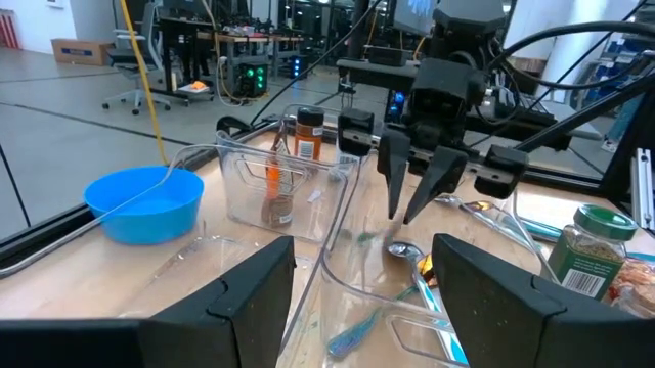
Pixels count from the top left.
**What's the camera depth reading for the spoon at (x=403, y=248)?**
0.40 meters

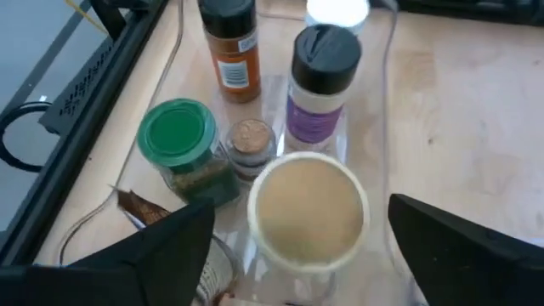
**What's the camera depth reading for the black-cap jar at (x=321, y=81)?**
0.17 meters

